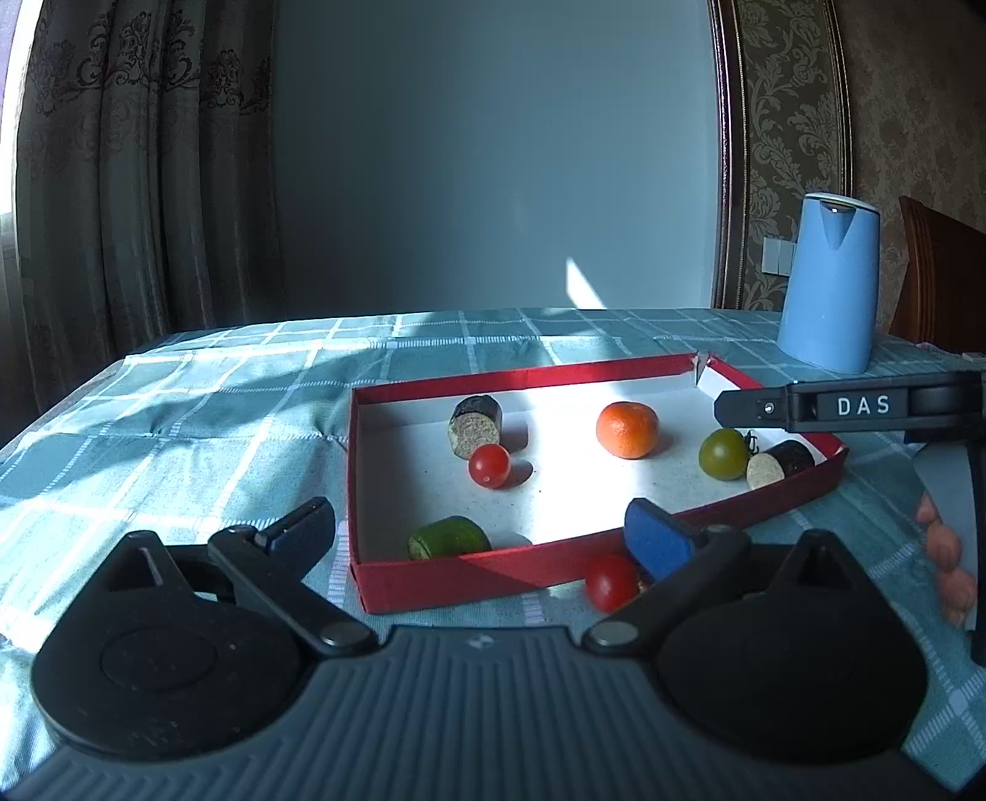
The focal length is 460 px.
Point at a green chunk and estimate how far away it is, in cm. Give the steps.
Location: (450, 536)
Edges: (407, 545), (483, 531)
Size in the image = sqrt((483 - 407)**2 + (545 - 531)**2) = 77 px
Real size ~ 3.4 cm
Depth = focal length * real size / size in the image = 460 * 3.4 / 77 = 20.3 cm
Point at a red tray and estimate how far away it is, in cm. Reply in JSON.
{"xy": [432, 583], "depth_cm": 17.8}
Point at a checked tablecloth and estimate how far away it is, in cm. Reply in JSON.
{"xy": [204, 424], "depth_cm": 34.2}
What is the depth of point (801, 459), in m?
0.232
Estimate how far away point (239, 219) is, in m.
1.056
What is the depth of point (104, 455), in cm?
28.3
